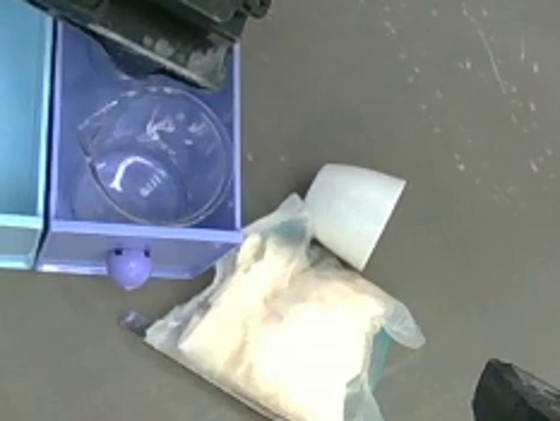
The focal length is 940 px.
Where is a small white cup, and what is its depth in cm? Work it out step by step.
Pixel: (352, 200)
Opposite edges: (327, 248), (367, 168)
Span in the image = √((367 − 327)² + (248 − 168)²) = 89 px
Real span ≈ 4.0 cm
Distance = focal length × real span ÷ span in the image = 940 × 4.0 ÷ 89 = 42.2 cm
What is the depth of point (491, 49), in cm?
49.6
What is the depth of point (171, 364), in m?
0.422
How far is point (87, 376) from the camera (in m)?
0.413
